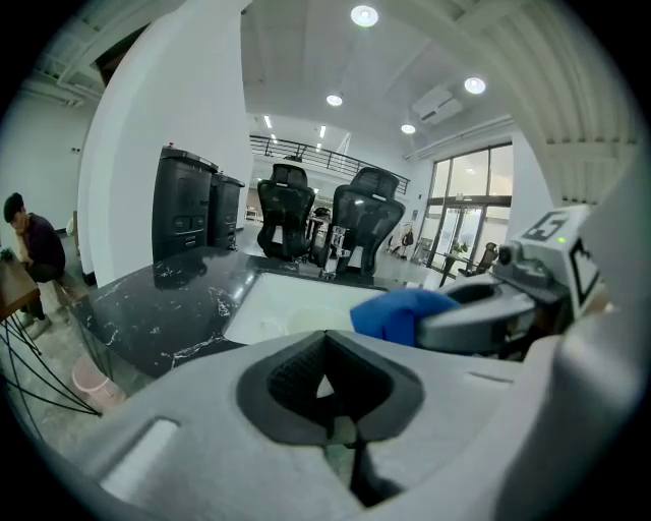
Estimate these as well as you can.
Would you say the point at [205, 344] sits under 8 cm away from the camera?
no
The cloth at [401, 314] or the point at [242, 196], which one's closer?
The cloth at [401, 314], it seems.
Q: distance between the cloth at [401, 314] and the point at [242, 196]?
My estimate is 432.6 cm.
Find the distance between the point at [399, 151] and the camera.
497.5 cm.
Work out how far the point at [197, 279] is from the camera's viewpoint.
Close to 28.2 cm.
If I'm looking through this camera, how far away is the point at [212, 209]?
Estimated at 135.0 cm.
